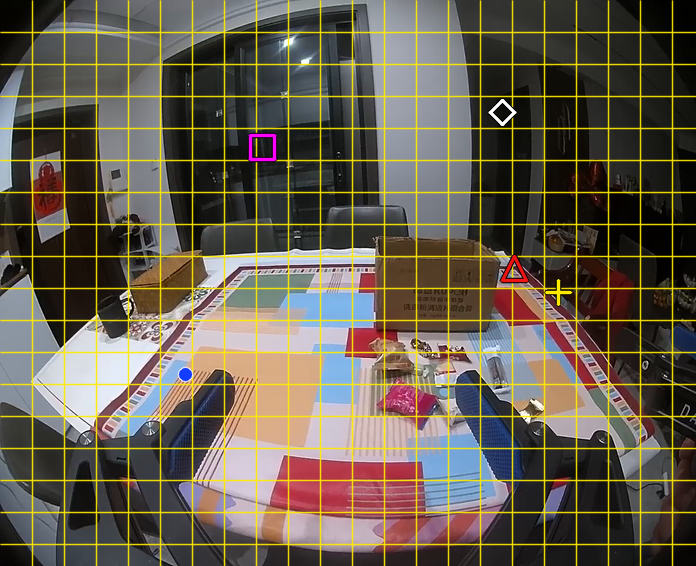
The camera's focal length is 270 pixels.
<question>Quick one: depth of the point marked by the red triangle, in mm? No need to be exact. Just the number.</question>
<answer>751</answer>
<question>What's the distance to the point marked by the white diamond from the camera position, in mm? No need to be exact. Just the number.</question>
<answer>2409</answer>
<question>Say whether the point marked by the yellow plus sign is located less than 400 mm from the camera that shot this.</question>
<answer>no</answer>
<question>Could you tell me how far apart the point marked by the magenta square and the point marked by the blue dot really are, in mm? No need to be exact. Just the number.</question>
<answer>1629</answer>
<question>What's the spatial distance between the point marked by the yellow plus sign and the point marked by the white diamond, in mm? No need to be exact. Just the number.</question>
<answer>3081</answer>
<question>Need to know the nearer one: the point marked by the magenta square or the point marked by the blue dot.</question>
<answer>point marked by the blue dot</answer>
